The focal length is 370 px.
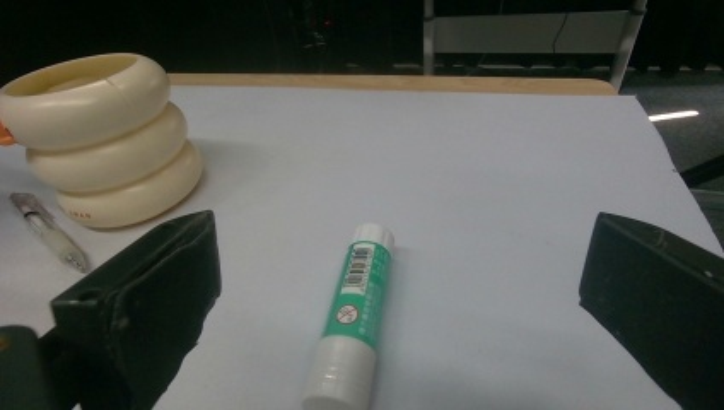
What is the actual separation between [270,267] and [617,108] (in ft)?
1.07

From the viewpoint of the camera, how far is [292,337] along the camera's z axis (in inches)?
7.24

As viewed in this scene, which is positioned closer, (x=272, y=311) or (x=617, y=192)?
(x=272, y=311)

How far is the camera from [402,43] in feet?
5.89

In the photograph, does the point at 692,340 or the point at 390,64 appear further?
the point at 390,64

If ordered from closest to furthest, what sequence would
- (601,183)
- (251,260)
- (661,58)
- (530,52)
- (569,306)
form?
(569,306) → (251,260) → (601,183) → (530,52) → (661,58)

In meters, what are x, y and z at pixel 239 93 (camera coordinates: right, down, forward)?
(-0.149, -0.137, 0.455)

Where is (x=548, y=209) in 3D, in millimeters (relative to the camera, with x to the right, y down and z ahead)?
(119, 3, 236)

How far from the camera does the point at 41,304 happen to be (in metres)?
0.22

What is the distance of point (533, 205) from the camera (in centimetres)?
23.9

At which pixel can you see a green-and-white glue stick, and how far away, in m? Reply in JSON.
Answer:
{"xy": [356, 311], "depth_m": 0.162}

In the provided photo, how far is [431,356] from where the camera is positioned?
6.64 inches

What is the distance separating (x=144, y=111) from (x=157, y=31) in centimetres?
147.1

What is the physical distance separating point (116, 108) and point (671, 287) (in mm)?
266

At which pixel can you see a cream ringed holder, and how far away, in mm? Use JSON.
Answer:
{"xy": [98, 135], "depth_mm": 222}

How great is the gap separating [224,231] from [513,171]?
8.24 inches

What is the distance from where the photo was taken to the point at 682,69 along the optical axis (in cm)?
176.9

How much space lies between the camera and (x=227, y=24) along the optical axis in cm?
150.2

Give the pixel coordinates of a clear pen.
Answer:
(50, 233)

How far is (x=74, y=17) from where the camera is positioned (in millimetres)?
1210
